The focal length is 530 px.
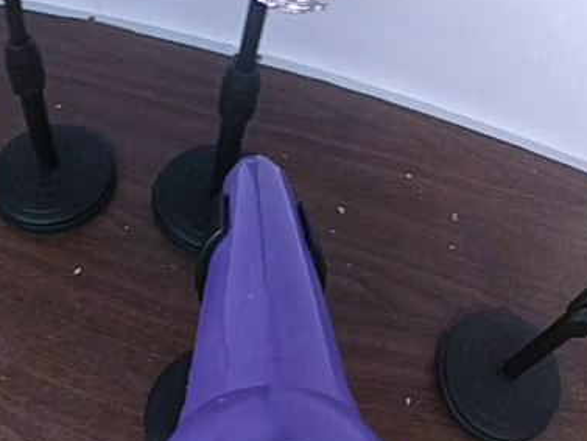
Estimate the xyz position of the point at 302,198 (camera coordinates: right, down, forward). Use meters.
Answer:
(0.008, -0.019, 0.457)

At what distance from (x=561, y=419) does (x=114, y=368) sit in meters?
0.359

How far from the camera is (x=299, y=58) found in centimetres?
58.0

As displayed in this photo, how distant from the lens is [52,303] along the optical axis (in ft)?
1.170

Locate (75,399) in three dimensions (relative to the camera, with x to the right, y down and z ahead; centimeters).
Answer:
(-14.6, 12.2, 32.3)

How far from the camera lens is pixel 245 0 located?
534 mm

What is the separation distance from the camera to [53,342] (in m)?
0.342

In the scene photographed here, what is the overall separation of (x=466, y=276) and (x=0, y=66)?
1.648 ft

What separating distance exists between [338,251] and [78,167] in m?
0.225

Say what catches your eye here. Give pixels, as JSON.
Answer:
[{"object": "purple microphone", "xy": [262, 309]}]

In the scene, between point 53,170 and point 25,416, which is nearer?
point 25,416

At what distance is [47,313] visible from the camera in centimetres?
35.2

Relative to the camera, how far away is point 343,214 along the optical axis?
0.457 metres

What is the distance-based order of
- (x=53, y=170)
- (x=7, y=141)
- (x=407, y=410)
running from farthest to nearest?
1. (x=7, y=141)
2. (x=53, y=170)
3. (x=407, y=410)

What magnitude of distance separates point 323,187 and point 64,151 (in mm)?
226

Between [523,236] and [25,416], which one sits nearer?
[25,416]

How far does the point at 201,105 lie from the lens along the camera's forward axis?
0.497 meters

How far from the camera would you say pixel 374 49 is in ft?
1.808
